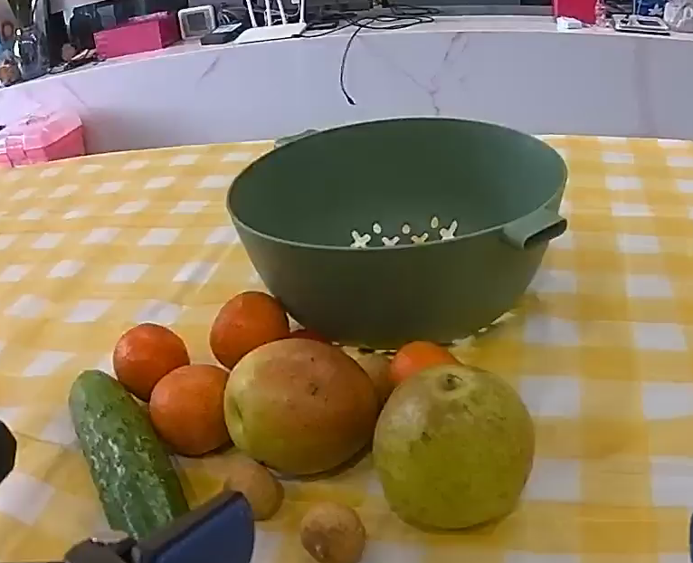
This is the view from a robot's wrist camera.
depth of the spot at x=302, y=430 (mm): 273
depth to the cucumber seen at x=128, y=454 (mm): 279
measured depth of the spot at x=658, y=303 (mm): 382
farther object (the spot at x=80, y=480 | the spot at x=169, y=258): spot at x=169, y=258
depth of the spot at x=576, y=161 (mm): 586
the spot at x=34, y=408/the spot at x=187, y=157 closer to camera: spot at x=34, y=408
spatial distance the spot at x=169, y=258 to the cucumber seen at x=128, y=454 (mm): 255
